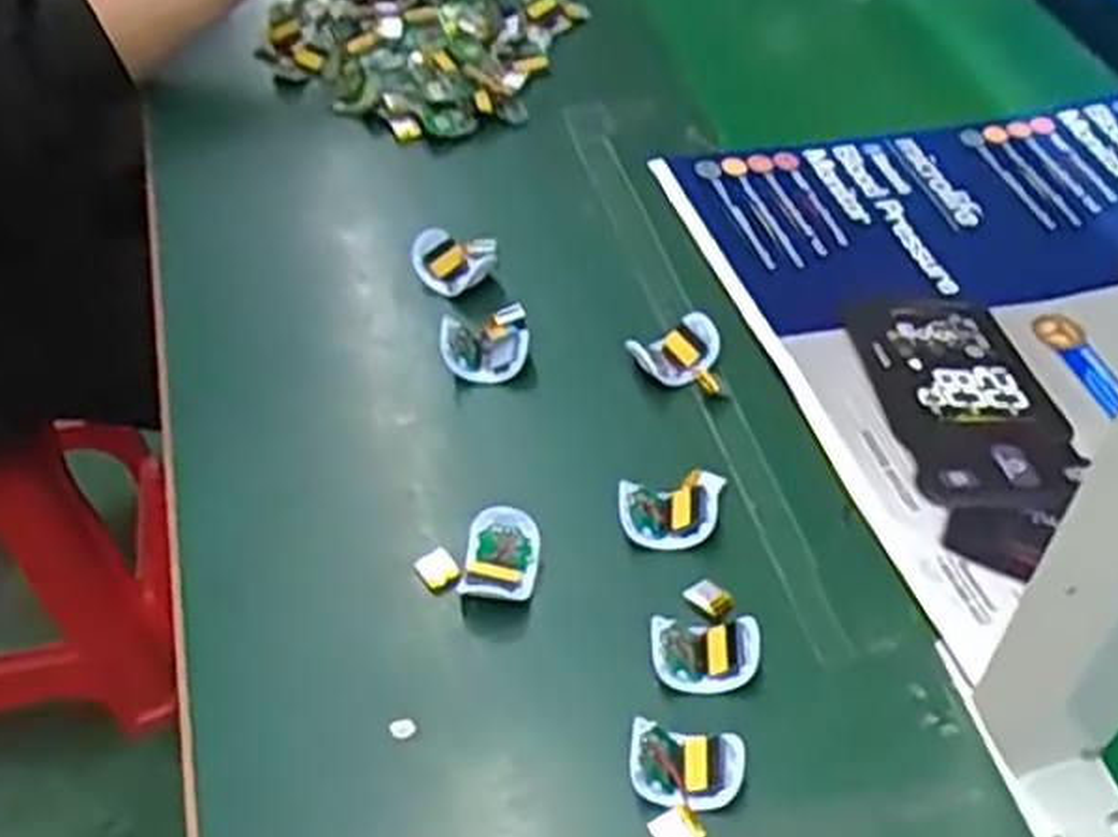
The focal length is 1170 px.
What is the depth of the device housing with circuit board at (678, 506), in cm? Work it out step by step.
Edges: (616, 506), (720, 506)
Real size ≈ 4.6 cm
Size in the image = 720 − 616 = 104 px
Depth = focal length × real size / size in the image = 1170 × 4.6 / 104 = 51.8 cm
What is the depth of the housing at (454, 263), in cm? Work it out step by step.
Edges: (411, 261), (497, 261)
Real size ≈ 4.6 cm
Size in the image = 497 − 411 = 86 px
Depth = focal length × real size / size in the image = 1170 × 4.6 / 86 = 62.6 cm
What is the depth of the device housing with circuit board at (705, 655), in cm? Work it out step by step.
Edges: (650, 655), (761, 655)
Real size ≈ 4.4 cm
Size in the image = 761 − 650 = 111 px
Depth = focal length × real size / size in the image = 1170 × 4.4 / 111 = 46.4 cm
